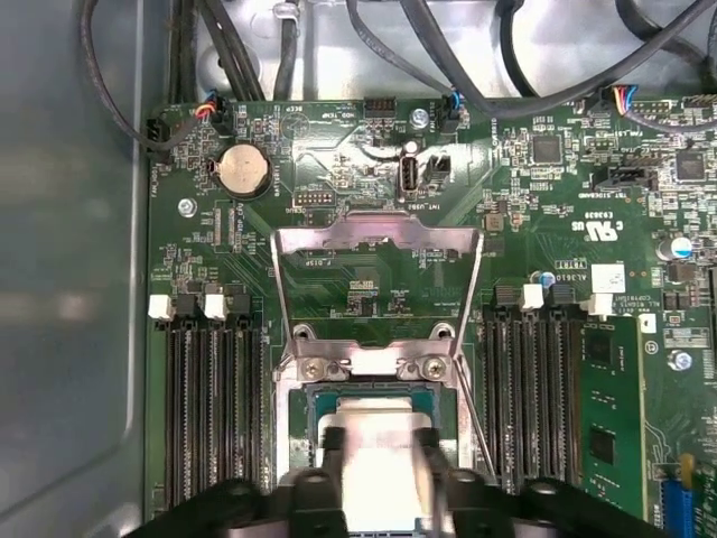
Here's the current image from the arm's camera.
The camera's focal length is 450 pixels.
d(the cpu cover at (374, 232), the green motherboard at (370, 146)) (cm): 4
d(pixel (225, 90), pixel (574, 295)) (cm): 17
d(pixel (634, 302), pixel (489, 520)) (cm): 13
d(pixel (266, 438), pixel (343, 30)) (cm): 18
